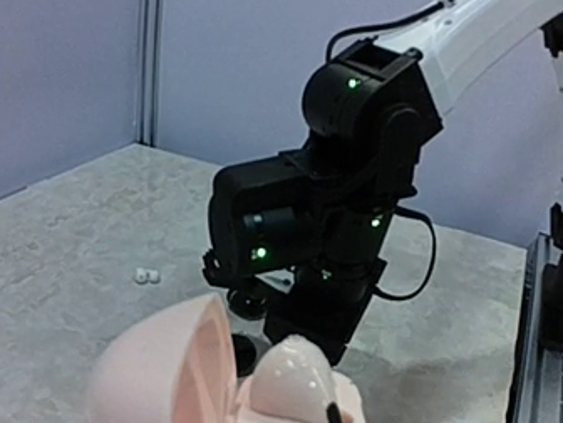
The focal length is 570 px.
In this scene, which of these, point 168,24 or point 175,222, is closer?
point 175,222

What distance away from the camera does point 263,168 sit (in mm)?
363

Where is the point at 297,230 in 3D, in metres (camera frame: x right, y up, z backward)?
(0.010, -0.012, -0.354)

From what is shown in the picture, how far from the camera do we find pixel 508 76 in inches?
30.35

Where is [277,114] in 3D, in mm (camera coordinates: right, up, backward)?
(-7, 163, -958)

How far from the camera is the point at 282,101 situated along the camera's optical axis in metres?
0.945

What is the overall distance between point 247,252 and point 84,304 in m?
0.295

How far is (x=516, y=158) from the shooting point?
2.645 ft

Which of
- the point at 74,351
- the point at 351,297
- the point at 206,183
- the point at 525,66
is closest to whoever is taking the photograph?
the point at 351,297

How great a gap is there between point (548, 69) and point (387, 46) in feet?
1.663

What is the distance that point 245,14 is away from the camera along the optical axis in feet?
3.022

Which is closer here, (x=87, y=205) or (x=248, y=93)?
(x=87, y=205)

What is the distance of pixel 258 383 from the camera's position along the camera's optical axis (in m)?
0.086

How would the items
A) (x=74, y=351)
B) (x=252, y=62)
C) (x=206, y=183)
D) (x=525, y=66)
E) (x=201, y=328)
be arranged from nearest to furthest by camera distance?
(x=201, y=328) < (x=74, y=351) < (x=525, y=66) < (x=206, y=183) < (x=252, y=62)

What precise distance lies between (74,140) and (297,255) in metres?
0.671

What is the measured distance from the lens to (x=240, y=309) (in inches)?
22.83

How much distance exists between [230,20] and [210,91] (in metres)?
0.134

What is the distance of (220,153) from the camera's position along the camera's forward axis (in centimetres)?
103.8

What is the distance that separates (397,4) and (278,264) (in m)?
0.595

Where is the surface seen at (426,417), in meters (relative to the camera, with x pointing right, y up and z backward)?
(0.126, -0.180, -0.467)

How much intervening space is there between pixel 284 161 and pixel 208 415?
300 millimetres

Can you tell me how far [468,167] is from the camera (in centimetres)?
84.4
